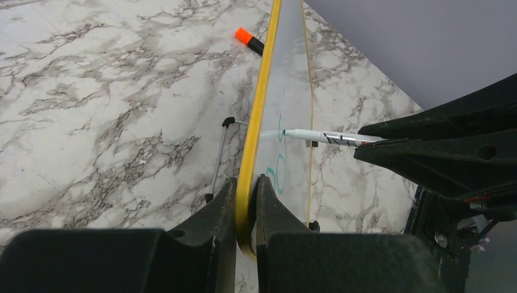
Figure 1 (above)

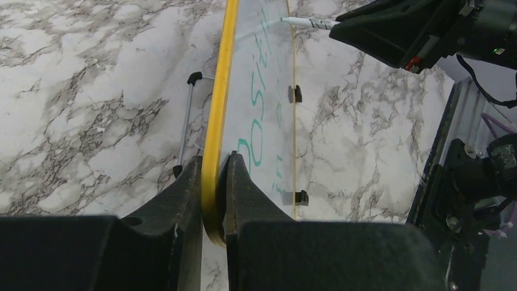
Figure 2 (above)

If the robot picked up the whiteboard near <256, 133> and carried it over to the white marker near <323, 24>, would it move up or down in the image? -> up
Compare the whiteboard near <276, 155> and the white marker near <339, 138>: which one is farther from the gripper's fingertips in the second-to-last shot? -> white marker
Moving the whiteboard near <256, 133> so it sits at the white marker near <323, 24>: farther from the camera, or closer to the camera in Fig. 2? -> farther
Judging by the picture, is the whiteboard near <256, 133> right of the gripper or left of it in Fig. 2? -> right
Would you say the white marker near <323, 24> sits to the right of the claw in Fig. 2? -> Yes.
